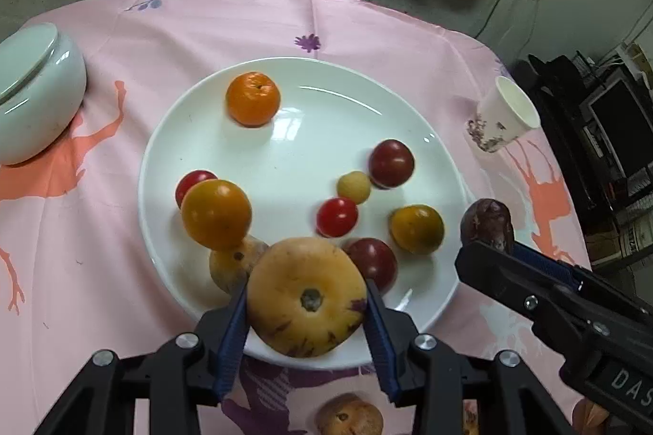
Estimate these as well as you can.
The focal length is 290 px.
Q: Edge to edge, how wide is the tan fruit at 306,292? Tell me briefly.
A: I'd estimate 43 millimetres.
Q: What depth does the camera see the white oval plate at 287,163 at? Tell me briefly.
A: 233 millimetres or so.
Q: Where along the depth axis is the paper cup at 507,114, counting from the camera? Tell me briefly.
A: Approximately 241 millimetres.
